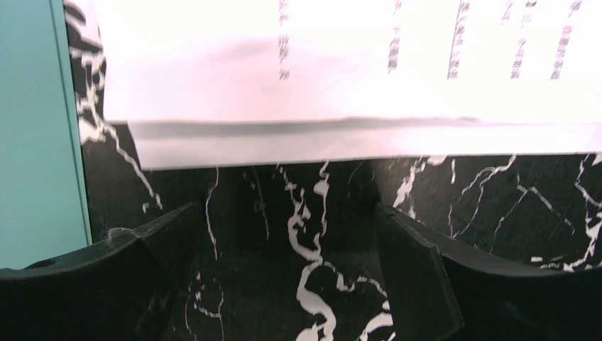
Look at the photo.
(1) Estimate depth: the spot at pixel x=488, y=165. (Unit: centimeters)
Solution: 14.7 centimeters
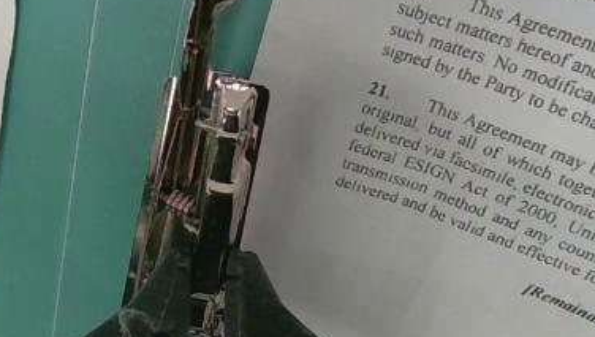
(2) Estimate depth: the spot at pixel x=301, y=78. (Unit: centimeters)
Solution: 14.7 centimeters
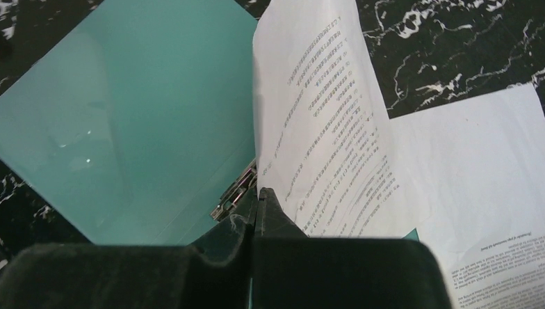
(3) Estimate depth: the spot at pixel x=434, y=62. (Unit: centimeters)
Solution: 37.3 centimeters
